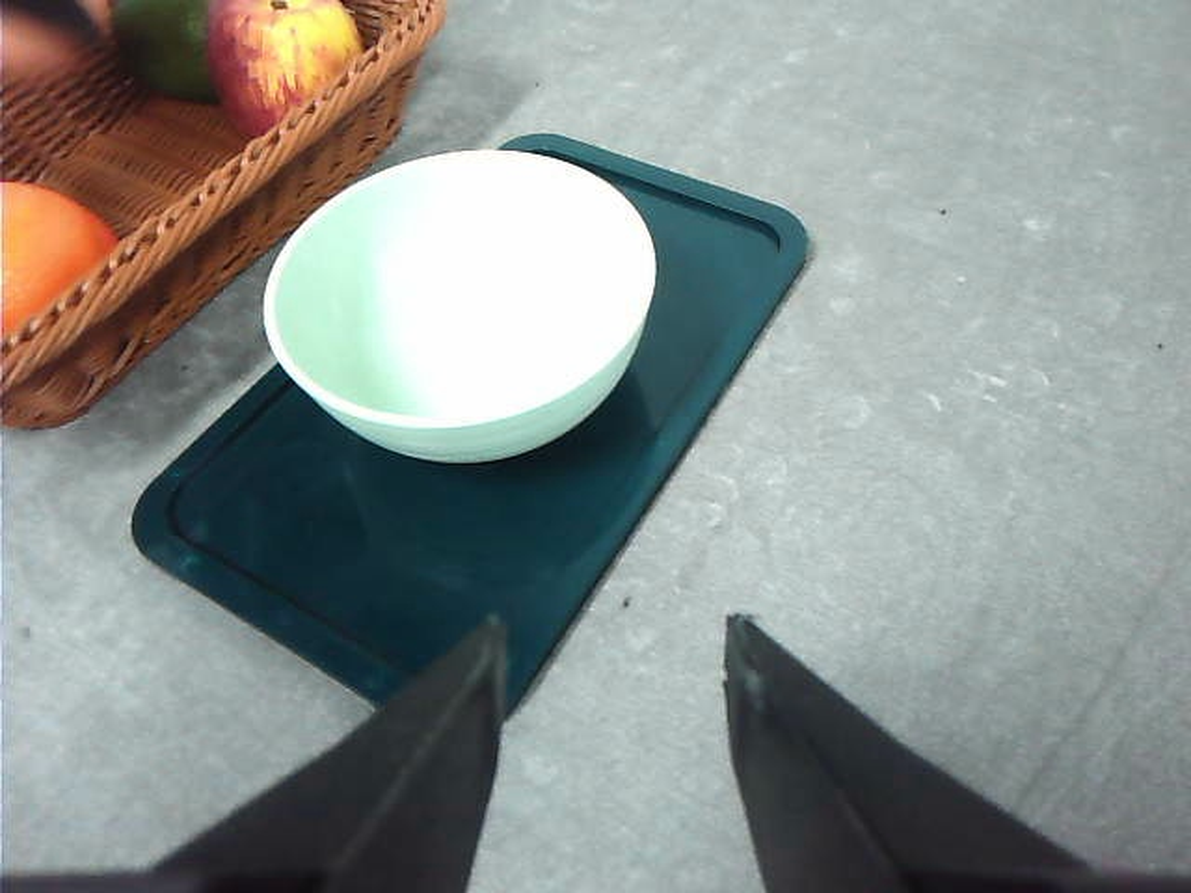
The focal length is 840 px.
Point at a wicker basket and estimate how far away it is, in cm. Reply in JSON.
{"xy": [196, 199], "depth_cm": 32.0}
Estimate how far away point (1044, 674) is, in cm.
26.5
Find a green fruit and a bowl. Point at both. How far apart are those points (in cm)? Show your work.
Green fruit: at (159, 32), depth ≈ 39.6 cm
Bowl: at (456, 306), depth ≈ 33.9 cm
Gap in the image plane ≈ 20.4 cm
Depth gap = 39.6 − 33.9 = 5.7 cm
Total distance = √(gap in the image plane² + depth gap²) = √(20.4² + 5.7²) = 21.2 cm
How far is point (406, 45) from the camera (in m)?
0.373
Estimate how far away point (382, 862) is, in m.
0.074
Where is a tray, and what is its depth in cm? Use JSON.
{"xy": [365, 557], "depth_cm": 29.6}
